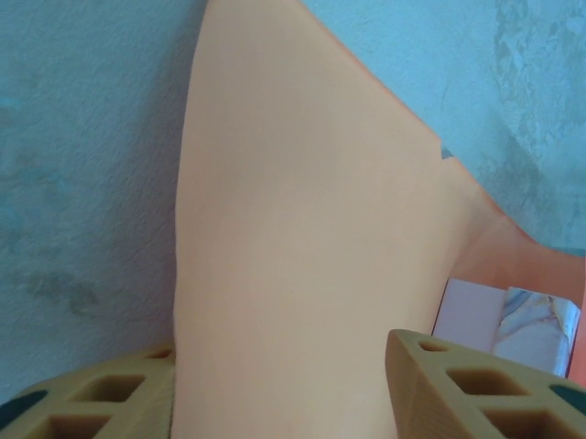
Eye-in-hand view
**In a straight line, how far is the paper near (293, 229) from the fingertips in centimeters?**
6.6 centimeters

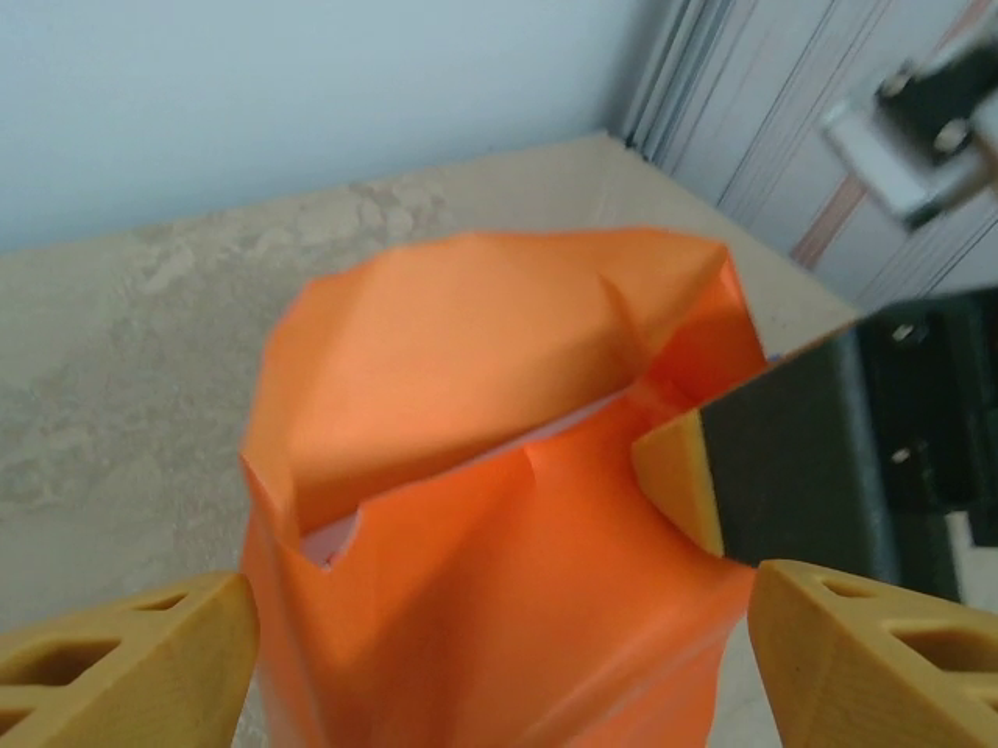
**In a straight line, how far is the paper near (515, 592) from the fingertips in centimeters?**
4.4 centimeters

